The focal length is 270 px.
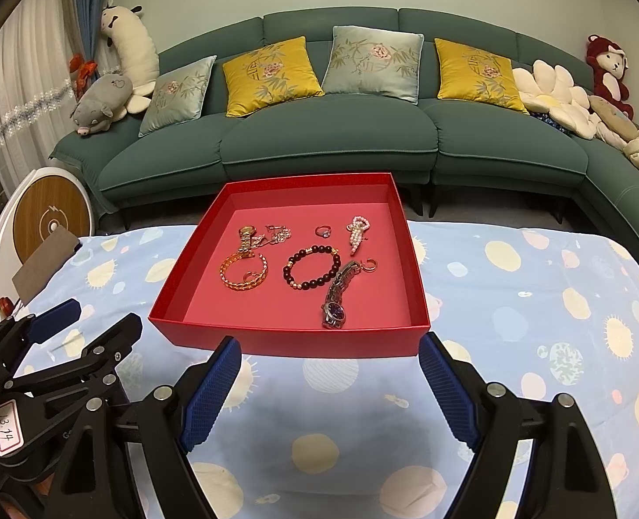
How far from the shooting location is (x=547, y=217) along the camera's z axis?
35.42 inches

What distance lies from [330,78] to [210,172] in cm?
65.8

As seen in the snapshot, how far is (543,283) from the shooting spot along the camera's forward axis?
0.778 ft

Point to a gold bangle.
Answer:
(244, 271)

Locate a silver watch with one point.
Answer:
(339,296)

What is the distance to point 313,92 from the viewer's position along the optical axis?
38.59 inches

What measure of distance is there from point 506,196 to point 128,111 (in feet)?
6.483

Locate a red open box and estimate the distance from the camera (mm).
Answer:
(284, 344), 205 mm

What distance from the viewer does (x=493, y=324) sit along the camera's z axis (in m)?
0.217

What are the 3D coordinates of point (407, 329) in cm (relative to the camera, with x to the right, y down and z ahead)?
(6.2, 5.0, 17.9)

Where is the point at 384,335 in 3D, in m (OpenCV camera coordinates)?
(0.047, 0.055, 0.185)

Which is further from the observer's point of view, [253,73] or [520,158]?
[253,73]

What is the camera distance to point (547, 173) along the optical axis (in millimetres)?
656

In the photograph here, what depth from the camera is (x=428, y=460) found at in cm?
14.4

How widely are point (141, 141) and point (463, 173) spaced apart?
1.353m

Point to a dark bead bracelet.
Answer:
(312,268)

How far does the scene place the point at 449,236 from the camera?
0.312 meters

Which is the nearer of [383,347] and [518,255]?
[383,347]

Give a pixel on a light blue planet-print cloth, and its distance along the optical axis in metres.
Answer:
[525,285], 0.242 metres

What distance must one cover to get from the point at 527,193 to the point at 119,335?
5.011ft

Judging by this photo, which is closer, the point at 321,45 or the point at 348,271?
the point at 348,271

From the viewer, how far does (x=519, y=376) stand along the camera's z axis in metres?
0.173

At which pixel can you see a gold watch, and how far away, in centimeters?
[247,241], 33.2 centimeters
